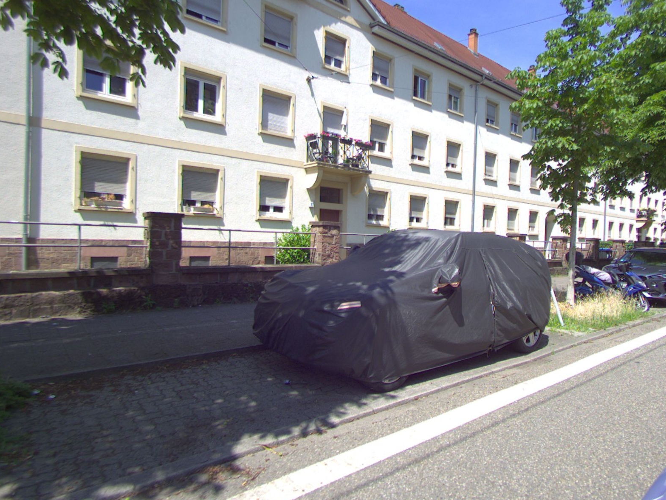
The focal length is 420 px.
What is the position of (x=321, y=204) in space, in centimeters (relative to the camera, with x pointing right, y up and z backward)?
(-45, 175, -1698)

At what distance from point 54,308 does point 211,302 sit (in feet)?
7.98

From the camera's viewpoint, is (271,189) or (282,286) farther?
(271,189)

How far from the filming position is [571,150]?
8.56 meters

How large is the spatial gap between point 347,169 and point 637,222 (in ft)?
124

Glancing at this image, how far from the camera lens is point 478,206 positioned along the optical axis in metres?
23.6

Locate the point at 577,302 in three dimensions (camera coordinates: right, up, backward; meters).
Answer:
(5.44, -1.12, -9.14)

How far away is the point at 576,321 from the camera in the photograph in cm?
780

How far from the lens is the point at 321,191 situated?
1894 cm

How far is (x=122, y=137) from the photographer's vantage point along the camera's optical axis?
1260 cm

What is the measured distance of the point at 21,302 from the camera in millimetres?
6372

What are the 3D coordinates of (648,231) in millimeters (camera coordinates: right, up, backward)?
(33043, 1813, -42518)

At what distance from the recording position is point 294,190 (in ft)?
53.3

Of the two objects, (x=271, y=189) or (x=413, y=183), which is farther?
(x=413, y=183)

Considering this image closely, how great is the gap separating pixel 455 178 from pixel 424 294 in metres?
19.0

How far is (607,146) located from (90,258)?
1356 cm

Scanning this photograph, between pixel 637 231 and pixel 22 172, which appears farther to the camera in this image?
pixel 637 231

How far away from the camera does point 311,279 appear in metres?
4.64

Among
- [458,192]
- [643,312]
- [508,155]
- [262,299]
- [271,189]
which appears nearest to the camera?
[262,299]

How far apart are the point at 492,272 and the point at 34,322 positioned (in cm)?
632

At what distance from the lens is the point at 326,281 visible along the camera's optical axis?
449 cm

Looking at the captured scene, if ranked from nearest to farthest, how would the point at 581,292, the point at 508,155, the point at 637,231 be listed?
the point at 581,292 → the point at 508,155 → the point at 637,231

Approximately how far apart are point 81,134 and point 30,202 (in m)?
2.17
